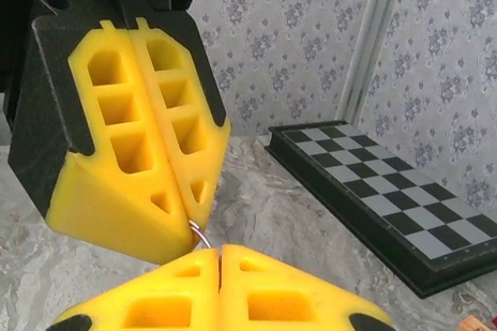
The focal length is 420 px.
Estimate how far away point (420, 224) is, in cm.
54.5
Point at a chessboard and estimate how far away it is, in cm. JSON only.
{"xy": [433, 239], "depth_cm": 52.0}
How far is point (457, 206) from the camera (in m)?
0.598
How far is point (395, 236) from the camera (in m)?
0.517
